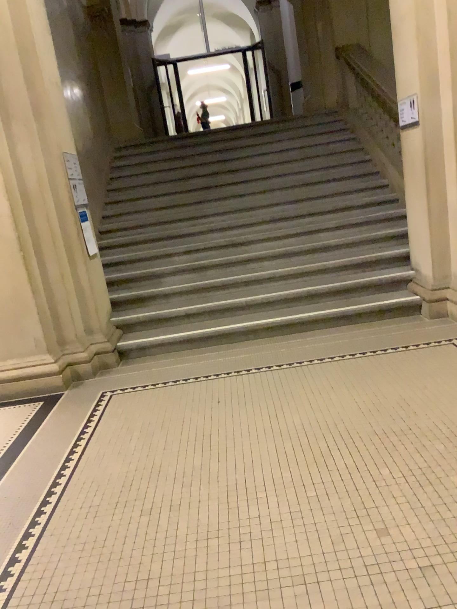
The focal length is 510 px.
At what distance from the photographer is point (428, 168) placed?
4.09 metres

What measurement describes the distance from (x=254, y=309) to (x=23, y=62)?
9.05ft

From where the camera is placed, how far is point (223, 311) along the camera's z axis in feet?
15.6

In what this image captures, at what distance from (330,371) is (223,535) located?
1734mm

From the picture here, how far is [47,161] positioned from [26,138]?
228 millimetres

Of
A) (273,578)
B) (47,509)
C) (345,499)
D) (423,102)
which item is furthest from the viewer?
(423,102)

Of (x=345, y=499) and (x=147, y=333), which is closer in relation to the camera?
(x=345, y=499)

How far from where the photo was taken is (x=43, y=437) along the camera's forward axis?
10.4 ft

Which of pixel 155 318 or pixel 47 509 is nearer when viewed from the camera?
pixel 47 509

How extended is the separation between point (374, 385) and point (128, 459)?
5.09 feet

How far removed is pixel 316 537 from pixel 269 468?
53 cm

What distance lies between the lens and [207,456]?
2.65m

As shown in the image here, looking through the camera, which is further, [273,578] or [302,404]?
[302,404]

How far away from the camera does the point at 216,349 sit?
4.28 m

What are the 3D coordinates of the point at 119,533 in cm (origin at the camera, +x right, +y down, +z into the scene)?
(-46, 100, 216)

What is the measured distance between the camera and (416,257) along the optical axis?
178 inches

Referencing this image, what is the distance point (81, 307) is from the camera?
4.30m

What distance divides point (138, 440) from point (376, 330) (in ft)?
7.16

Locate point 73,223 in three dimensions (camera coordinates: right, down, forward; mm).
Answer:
(-1279, -618, 4219)

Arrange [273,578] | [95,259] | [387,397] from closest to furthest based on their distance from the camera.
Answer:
[273,578] < [387,397] < [95,259]

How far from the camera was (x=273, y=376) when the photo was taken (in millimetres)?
3602

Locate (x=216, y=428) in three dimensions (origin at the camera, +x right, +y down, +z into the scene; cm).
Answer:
(-6, 76, 295)

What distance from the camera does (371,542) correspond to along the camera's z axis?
6.19 feet
